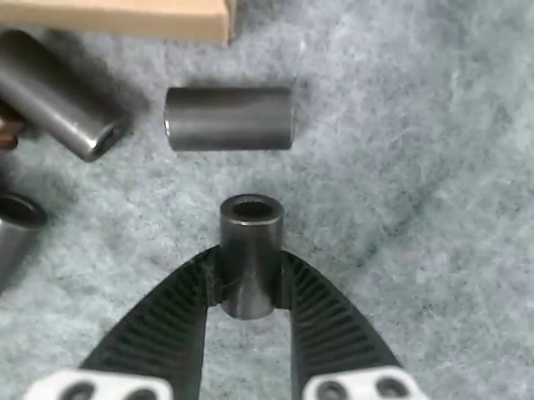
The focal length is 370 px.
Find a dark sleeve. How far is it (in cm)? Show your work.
Position in the image: (250, 241)
Endpoints: (249, 194), (249, 319)
Size in the image = 319 - 194 = 125 px
Physical size ≈ 3.8 cm
Distance = focal length × physical size / size in the image = 370 × 3.8 / 125 = 11.2 cm
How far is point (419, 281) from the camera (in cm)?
13.1
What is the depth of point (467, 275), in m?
0.132
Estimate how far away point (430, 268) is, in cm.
13.0
